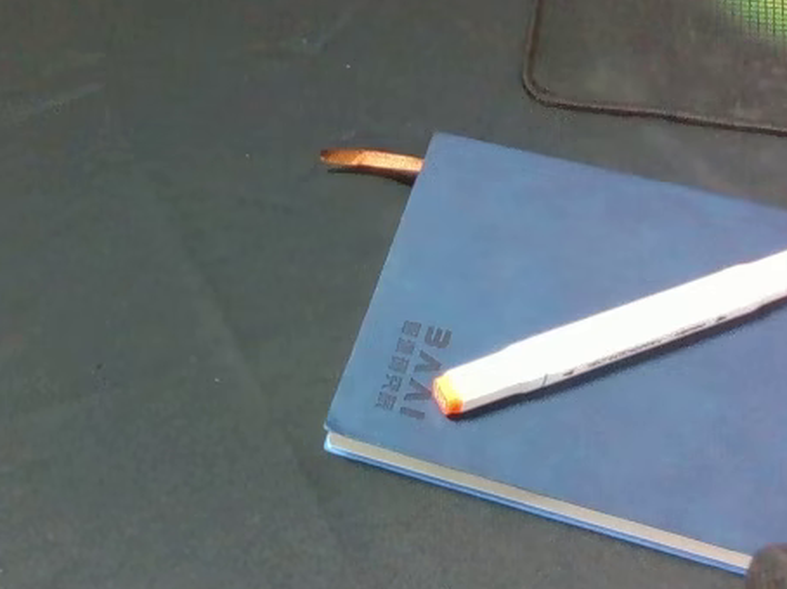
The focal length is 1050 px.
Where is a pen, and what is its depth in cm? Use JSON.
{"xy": [585, 345], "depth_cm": 38.1}
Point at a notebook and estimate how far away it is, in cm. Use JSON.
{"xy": [666, 453], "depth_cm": 37.3}
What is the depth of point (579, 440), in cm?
37.5
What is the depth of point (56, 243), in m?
0.45
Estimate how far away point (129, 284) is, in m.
0.44
